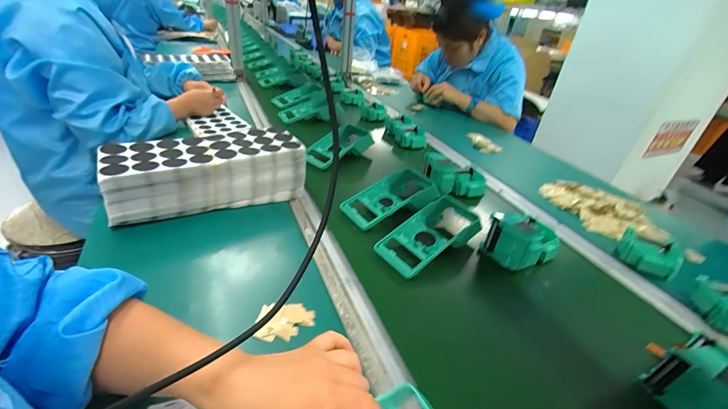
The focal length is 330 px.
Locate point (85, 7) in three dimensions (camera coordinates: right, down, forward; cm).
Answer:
(-54.5, -38.6, 63.7)

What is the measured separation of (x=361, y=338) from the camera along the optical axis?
15.19 inches

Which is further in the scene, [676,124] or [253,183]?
[676,124]

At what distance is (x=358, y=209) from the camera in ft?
2.006

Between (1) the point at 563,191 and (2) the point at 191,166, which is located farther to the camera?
(1) the point at 563,191

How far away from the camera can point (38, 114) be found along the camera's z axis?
0.661m

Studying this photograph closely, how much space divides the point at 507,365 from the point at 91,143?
0.868 metres

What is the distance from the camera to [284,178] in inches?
23.12

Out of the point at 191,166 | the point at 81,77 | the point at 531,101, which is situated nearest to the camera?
the point at 191,166

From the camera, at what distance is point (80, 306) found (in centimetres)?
24.3

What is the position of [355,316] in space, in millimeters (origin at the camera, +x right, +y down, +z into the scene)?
(-10, 141, 411)

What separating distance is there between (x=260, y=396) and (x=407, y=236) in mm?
344

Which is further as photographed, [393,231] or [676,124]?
[676,124]

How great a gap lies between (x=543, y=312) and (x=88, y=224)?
3.148ft

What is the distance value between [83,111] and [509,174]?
987mm

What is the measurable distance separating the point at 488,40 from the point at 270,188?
1009 mm

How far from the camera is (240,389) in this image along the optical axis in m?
0.246

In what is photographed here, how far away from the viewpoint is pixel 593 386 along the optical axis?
1.277 ft

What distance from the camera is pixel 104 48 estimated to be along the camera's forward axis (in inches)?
25.81

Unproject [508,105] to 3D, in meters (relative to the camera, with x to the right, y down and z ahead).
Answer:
(0.491, -0.338, 1.112)

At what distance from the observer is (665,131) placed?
124.6 centimetres

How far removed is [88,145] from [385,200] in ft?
2.074

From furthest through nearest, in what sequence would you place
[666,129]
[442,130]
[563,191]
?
1. [666,129]
2. [442,130]
3. [563,191]
